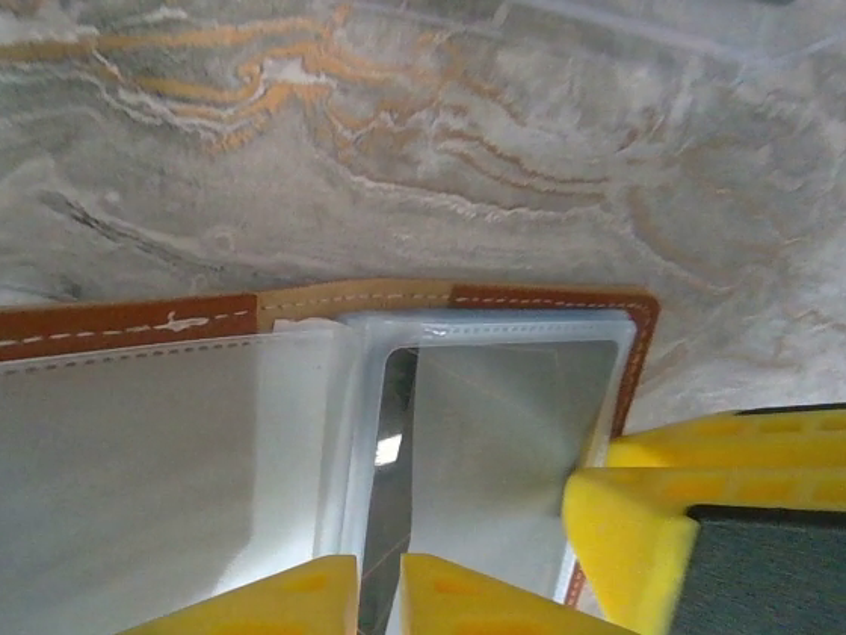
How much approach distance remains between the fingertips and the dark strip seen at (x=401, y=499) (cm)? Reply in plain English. Ignoring sideways offset, the dark strip seen at (x=401, y=499) is ahead of the fingertips along the approach axis by 2.0 cm.
